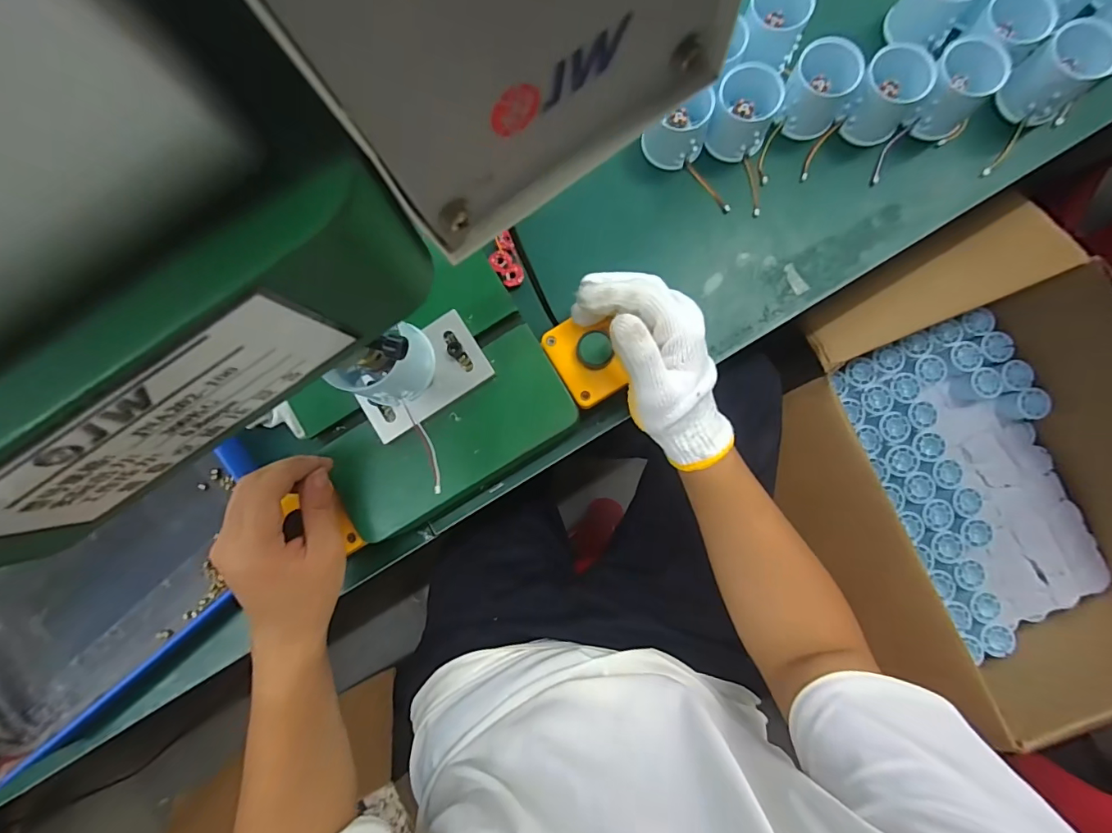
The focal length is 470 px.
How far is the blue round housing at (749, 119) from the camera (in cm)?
40.4
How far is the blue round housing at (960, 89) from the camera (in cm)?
40.0
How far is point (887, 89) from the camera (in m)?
0.375
